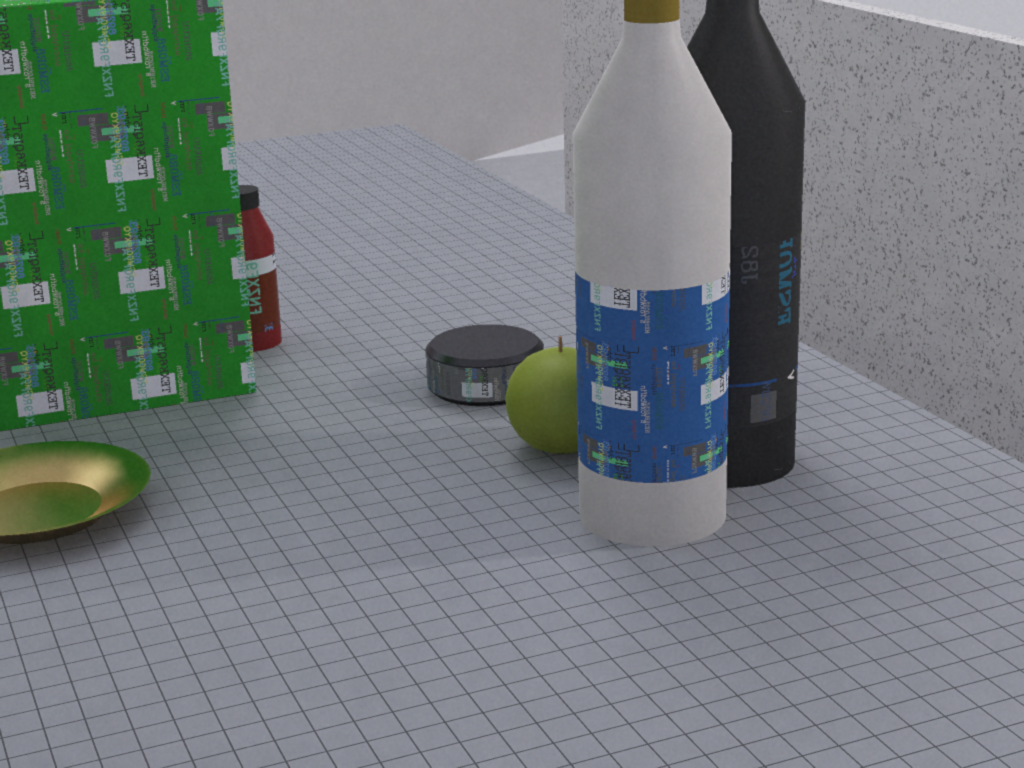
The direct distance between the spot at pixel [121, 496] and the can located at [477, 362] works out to 27.3 cm.
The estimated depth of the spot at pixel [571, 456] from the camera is 113.0 cm.
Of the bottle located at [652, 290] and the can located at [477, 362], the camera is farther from the can.
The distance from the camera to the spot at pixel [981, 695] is 83.8 cm.
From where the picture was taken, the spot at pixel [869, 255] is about 162.2 cm away.
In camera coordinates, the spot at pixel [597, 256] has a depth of 95.5 cm.
